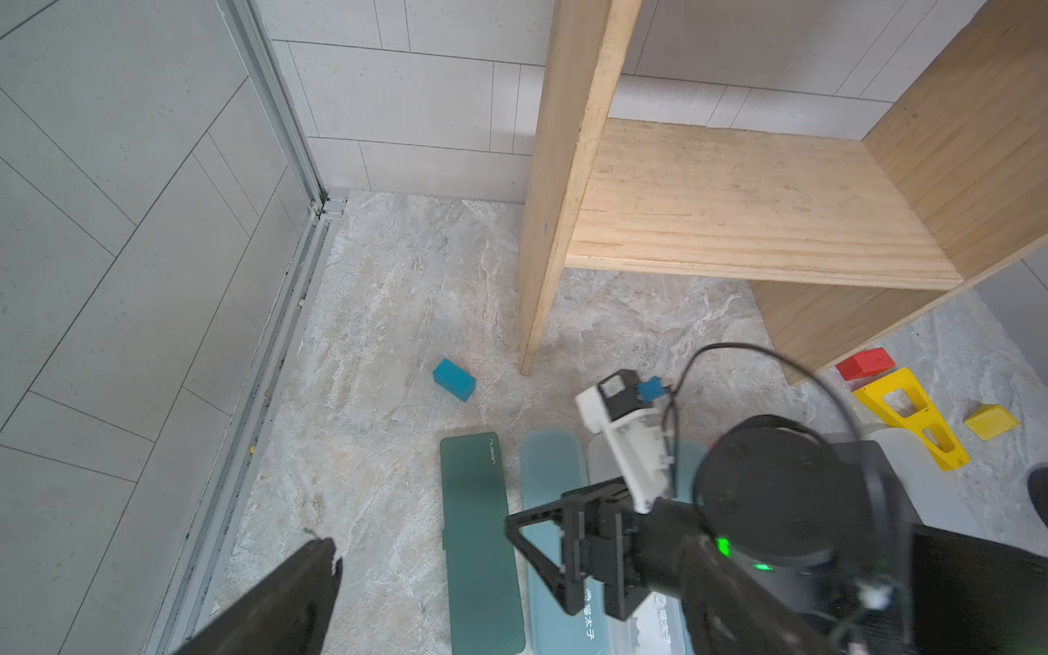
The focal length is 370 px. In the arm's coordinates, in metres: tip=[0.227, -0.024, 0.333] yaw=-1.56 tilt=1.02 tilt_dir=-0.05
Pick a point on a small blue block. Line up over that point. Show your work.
Small blue block: at (453, 378)
Spot straight below the gripper: (477, 574)
Offset right in the picture ≈ -0.039 m
Offset up in the picture ≈ 0.192 m
Picture right, in the arm's axes = (cos(yaw), sin(yaw)) = (cos(-1.56), sin(-1.56)) = (0.011, -1.000)
Picture up, in the arm's axes = (-sin(yaw), cos(yaw)) = (1.000, 0.011)
Move = offset right · picture right + offset up · picture up = -0.039 · (0.011, -1.000) + 0.192 · (1.000, 0.011) = (0.192, 0.041) m
Goal = tip + move = (0.227, -0.024) + (0.192, 0.041) = (0.419, 0.017) m
Length of the move = √(0.192² + 0.041²) = 0.196 m
Lined up to begin with (within 0.02 m)? 0.196 ≥ 0.02, so no
